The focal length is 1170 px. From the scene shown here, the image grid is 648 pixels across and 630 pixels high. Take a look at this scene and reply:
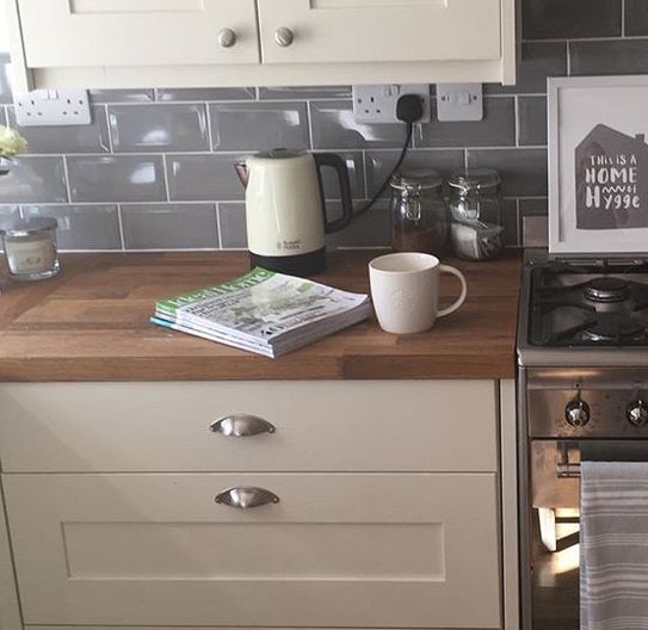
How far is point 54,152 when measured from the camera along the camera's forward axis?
240 cm

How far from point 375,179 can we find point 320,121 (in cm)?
16

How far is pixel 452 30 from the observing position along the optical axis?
73.6 inches

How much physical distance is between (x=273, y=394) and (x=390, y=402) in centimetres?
18

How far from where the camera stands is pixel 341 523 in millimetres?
1886

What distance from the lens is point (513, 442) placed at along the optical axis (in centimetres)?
180

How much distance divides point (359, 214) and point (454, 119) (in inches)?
10.2

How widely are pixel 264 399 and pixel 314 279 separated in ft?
1.28

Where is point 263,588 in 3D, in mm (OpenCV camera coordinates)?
(-100, 450, 1939)

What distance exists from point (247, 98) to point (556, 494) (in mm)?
1010

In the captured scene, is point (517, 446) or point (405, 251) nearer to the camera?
point (517, 446)

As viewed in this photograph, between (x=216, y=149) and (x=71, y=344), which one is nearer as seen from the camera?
(x=71, y=344)

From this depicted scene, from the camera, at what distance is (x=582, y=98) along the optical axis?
2.19 metres

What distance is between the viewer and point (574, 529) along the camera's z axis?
1807 mm

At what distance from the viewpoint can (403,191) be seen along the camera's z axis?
2.20 metres

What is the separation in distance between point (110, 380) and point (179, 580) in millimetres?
372

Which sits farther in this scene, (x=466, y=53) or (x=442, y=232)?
(x=442, y=232)

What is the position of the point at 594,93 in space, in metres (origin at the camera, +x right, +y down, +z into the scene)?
(0.51, -0.42, 2.19)

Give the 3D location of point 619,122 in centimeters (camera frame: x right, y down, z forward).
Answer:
(56, -36, 219)

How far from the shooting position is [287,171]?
82.1 inches

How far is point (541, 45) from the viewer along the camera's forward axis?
7.19 feet
